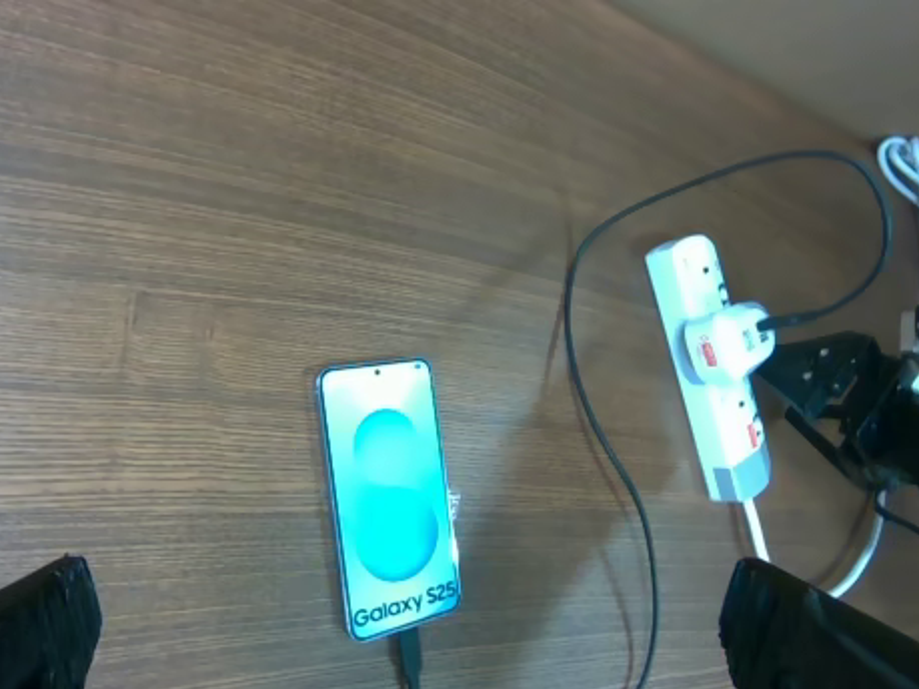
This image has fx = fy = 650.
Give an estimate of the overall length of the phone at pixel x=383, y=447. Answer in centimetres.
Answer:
14.6
